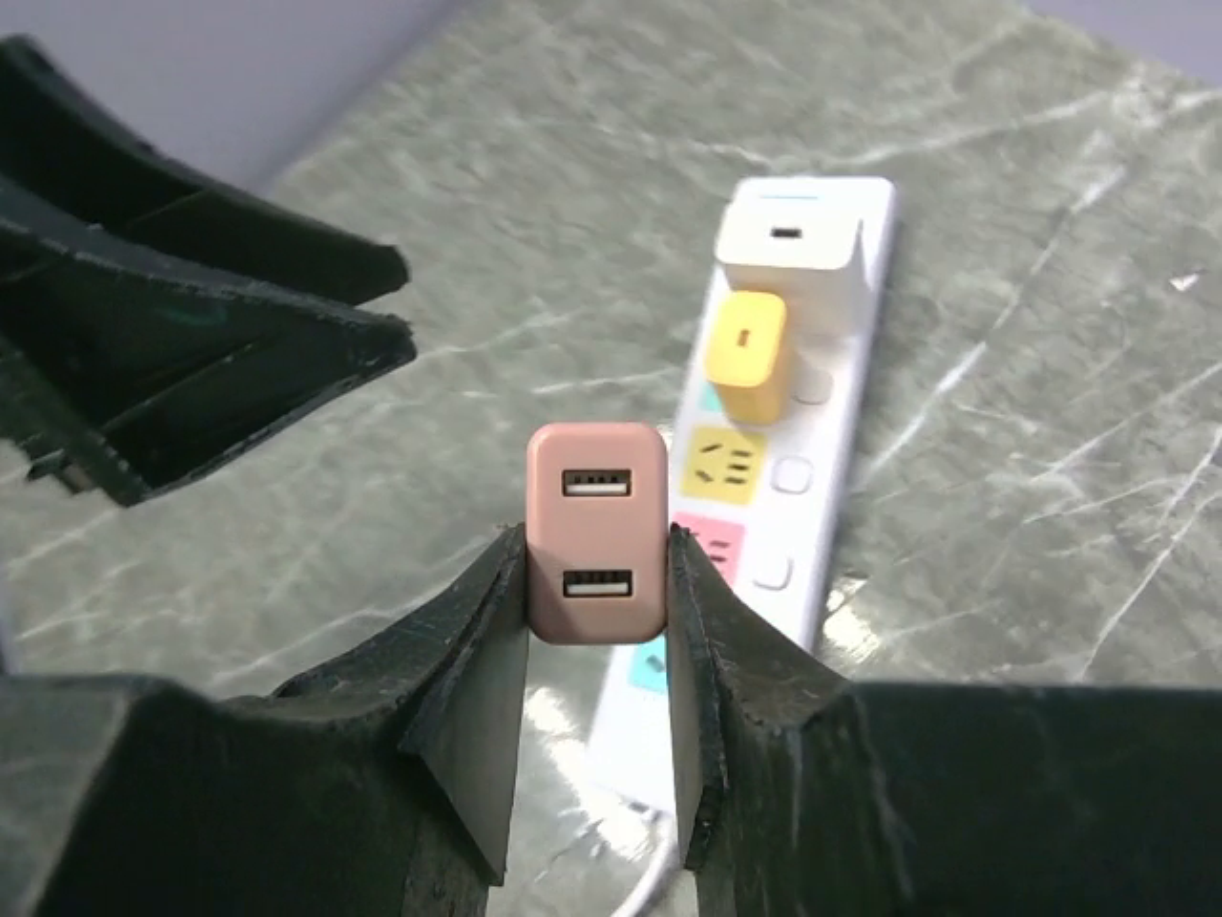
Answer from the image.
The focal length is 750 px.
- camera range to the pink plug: 0.133 m
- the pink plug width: 0.025 m
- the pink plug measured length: 0.039 m
